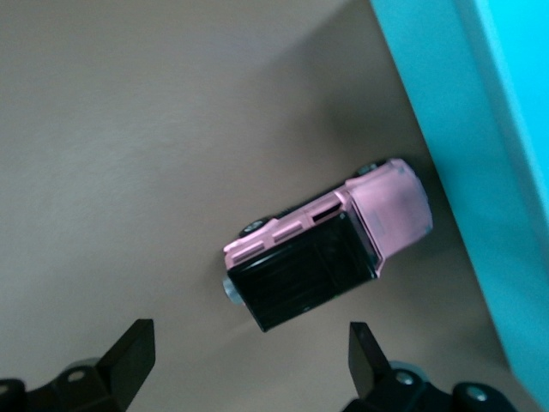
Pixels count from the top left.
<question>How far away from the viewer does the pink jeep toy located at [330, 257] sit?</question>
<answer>17.2 centimetres</answer>
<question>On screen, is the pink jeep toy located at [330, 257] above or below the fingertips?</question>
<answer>above</answer>
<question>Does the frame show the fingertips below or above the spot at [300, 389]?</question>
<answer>above</answer>
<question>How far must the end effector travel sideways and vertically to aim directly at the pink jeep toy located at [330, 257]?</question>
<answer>3.9 centimetres right; 3.3 centimetres up</answer>
